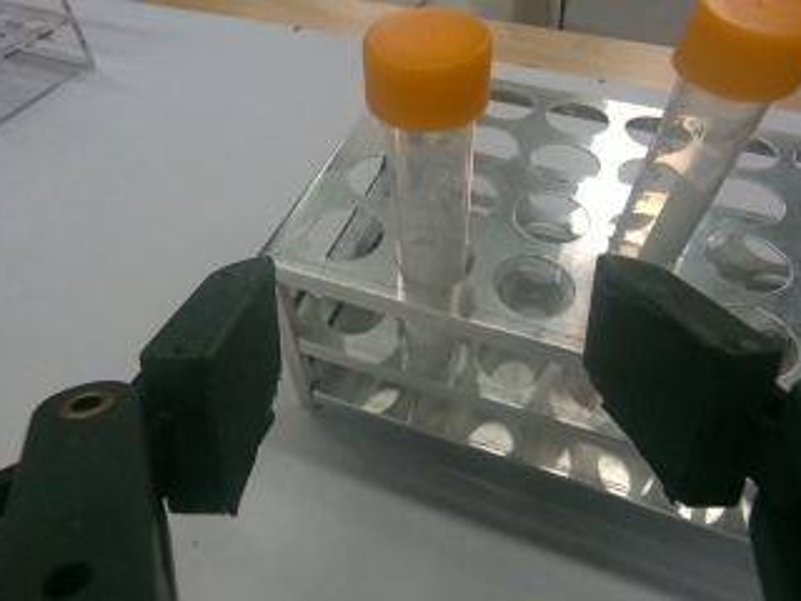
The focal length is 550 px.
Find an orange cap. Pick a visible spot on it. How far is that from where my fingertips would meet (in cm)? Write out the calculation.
Where the fingertips would meet: pixel (437, 332), depth ≈ 11.2 cm
Orange cap: pixel (426, 43), depth ≈ 8.4 cm
Ahead = object depth - fingertip depth = 8.4 - 11.2 = -2.8 cm
Right of the fingertips ≈ -0.4 cm
Down from the fingertips ≈ -4.6 cm
Total distance = √(ahead² + right² + down²) = √((-2.8)² + (-0.4)² + (-4.6)²) = 5.4 cm
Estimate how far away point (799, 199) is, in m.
0.140
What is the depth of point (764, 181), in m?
0.144
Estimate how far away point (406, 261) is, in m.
0.122
